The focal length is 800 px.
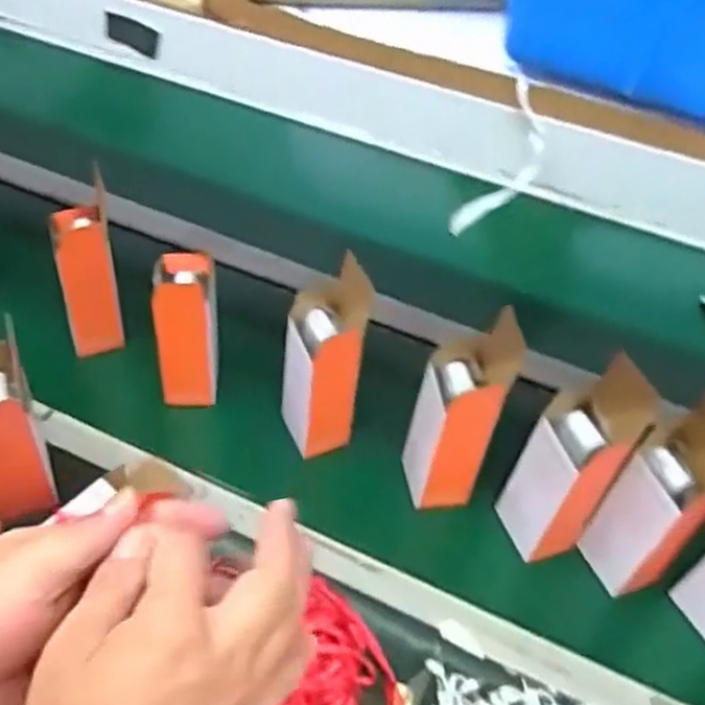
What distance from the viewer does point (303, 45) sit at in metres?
0.43

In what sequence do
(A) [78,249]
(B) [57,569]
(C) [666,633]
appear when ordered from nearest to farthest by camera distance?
(B) [57,569] → (A) [78,249] → (C) [666,633]

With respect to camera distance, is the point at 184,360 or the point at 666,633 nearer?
the point at 184,360

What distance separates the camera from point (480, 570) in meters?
1.04

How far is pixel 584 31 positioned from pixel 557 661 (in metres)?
0.59

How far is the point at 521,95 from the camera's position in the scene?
0.40m

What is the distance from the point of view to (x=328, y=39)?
1.395 feet

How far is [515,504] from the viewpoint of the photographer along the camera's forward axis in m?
0.80

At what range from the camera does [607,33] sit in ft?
1.19

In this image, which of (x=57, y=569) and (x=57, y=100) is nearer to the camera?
(x=57, y=569)

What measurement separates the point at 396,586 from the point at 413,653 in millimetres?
66

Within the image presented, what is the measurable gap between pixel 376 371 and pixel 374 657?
0.39 meters

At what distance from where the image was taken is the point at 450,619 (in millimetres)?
777

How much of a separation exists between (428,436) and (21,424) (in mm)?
383

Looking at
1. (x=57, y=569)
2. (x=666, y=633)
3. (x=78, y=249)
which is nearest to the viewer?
(x=57, y=569)

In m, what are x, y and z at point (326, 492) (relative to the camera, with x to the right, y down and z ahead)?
(-0.040, 0.182, 1.083)

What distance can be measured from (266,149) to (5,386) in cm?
84.9

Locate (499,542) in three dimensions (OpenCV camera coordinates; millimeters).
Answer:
(180, 234, 1041)

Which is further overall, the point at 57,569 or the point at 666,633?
the point at 666,633

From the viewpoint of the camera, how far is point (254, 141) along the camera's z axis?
4.641 feet

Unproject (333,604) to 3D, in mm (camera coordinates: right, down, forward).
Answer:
(-21, 224, 742)

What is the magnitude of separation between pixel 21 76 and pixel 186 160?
0.40 meters

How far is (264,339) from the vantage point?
1.00 metres
